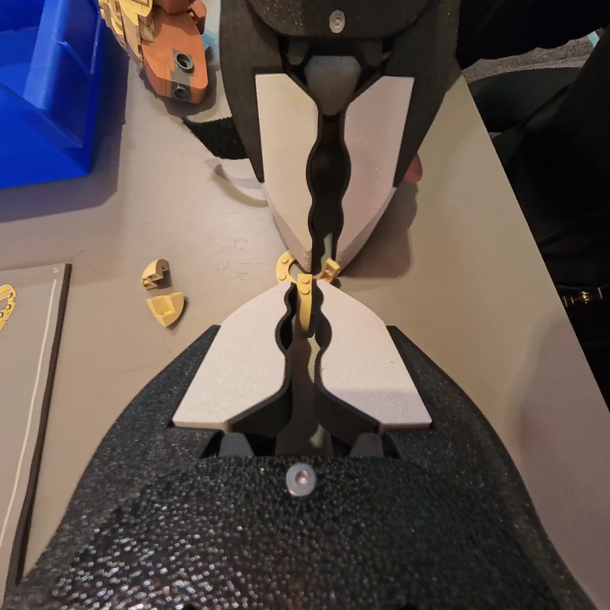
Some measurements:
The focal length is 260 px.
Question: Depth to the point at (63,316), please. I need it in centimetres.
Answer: 16.2 centimetres

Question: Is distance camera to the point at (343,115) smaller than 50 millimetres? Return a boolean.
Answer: False

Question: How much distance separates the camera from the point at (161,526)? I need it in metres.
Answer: 0.043 metres

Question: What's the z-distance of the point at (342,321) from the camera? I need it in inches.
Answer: 3.8 inches

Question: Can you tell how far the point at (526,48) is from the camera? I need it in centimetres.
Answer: 21.7 centimetres

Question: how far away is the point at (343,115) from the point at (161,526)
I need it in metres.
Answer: 0.143 metres

